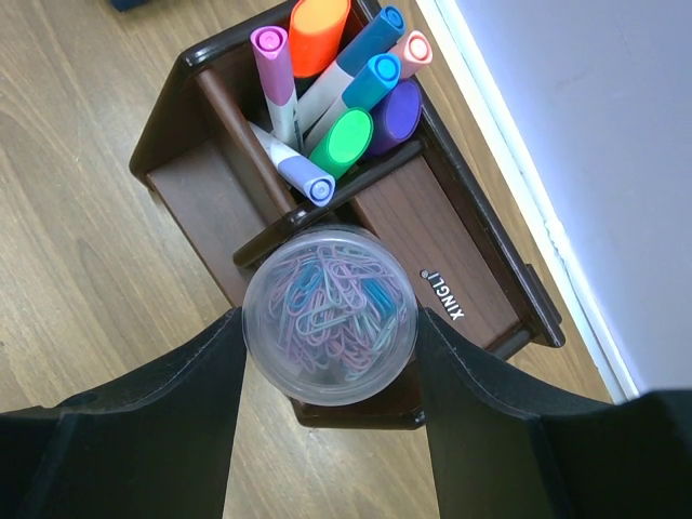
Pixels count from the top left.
[request] I'd like the distance from the camera to the surface at 226,205. Give it in cm.
[reply] 25.3
[request] Tell which is farther away: the surface at 81,497 or the surface at 449,213.
[reply] surface at 449,213
[request] If I'm looking through this camera, how far away is the surface at 434,68 (cm)?
[reply] 34.5
[request] Does the surface at 145,100 fall at a range of less than 50 centimeters from the camera? (yes/no)
[reply] Yes.
[request] is the camera less than 30 centimeters away from the surface at 470,181
(yes/no)
[reply] Yes.
